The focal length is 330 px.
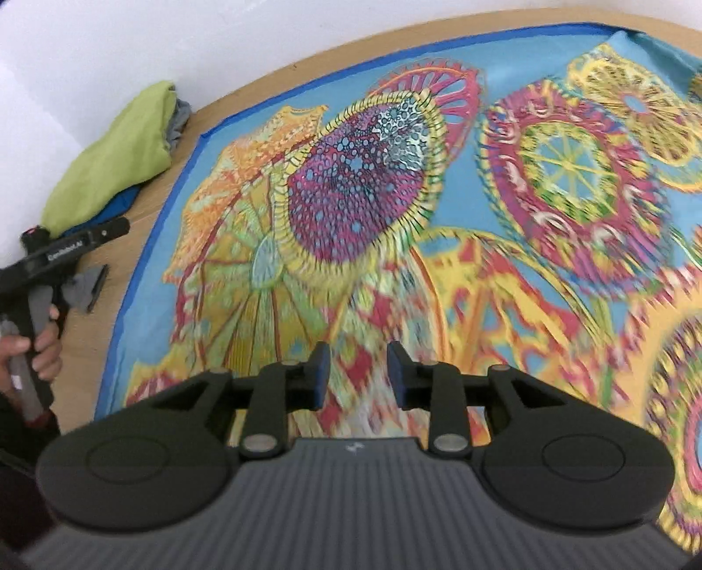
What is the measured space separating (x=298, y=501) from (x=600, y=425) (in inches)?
2.64

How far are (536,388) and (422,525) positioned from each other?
0.058 meters

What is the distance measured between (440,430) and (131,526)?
2.52 inches

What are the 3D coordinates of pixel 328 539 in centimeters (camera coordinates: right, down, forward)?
(-0.4, 3.5, 3.8)

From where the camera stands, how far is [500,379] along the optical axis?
0.088 meters

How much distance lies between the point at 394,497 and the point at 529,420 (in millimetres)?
37

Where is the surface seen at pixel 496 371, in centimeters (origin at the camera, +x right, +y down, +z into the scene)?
(4.3, 2.3, 9.4)

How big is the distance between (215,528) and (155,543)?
1.1 centimetres

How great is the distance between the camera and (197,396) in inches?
3.24

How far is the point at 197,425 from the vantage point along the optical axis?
0.205 feet

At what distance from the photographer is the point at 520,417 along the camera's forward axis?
65mm

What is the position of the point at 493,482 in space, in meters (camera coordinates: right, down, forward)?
(0.024, 0.033, 0.048)

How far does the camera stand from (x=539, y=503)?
0.040 metres

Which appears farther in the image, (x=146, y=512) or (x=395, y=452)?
(x=395, y=452)

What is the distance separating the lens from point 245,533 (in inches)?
1.47

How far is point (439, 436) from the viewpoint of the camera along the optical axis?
2.48 inches

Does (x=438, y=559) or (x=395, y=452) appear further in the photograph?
(x=395, y=452)

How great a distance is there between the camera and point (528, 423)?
0.062 metres

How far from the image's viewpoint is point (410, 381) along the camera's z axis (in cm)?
10.2

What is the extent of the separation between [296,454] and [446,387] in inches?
1.87
